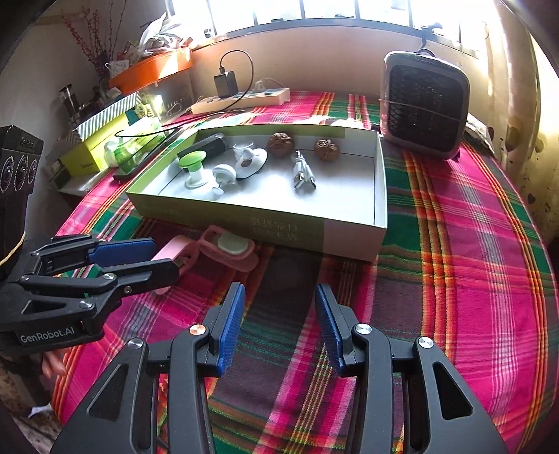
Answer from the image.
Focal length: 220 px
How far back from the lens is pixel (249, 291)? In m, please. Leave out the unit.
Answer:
0.139
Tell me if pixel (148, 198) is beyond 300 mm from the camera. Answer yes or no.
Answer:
no
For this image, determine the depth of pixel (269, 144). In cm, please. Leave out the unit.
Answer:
22.7
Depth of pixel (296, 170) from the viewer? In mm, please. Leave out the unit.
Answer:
198
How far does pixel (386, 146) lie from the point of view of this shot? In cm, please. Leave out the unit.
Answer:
23.9
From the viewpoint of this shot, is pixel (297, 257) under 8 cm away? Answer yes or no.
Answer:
no
